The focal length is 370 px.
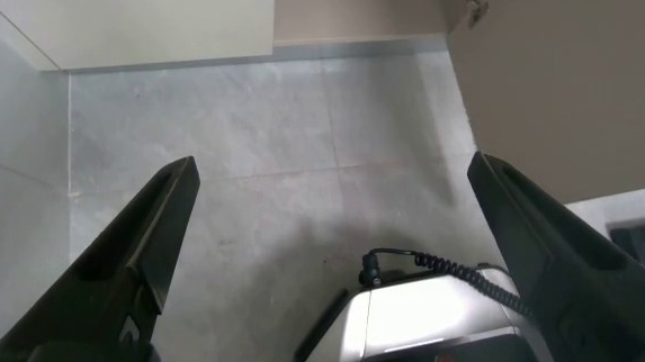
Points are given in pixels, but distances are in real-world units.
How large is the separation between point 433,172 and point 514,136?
0.680ft

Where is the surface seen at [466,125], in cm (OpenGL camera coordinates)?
(33.5, 13.0, -87.3)

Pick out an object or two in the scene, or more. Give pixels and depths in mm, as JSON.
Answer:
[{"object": "grey floor", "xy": [332, 189], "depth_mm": 787}]

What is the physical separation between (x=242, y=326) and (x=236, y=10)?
56.5 centimetres

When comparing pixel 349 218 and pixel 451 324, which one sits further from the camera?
pixel 349 218

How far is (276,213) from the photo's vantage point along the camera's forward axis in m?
0.756

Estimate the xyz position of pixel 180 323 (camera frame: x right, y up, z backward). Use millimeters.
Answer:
(-268, -268, -678)

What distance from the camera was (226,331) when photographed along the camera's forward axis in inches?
27.10

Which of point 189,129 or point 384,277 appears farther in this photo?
point 189,129

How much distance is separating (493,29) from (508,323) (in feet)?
1.602

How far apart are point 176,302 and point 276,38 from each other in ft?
1.779

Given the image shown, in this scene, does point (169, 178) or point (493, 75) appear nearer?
point (169, 178)

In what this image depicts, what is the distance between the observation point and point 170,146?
29.55 inches

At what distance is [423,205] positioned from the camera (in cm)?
81.3

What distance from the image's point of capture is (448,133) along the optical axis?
0.861m

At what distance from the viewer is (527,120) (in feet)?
2.048

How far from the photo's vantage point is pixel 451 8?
759 mm

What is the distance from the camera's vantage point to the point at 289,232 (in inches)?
29.57
